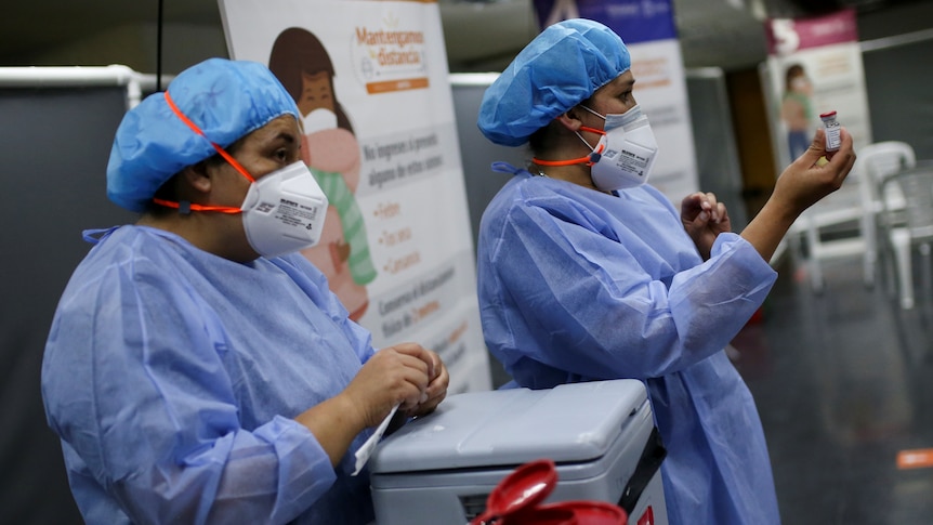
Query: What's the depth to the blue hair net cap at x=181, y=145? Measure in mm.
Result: 1665 mm or so.
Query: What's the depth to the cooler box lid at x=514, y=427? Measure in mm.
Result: 1631 mm or so.
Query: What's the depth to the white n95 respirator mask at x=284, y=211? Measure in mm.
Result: 1731 mm or so.
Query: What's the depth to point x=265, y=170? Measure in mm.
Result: 1727 mm or so.
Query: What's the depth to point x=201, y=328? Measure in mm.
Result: 1616 mm or so.
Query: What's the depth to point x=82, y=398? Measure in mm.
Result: 1557 mm or so.
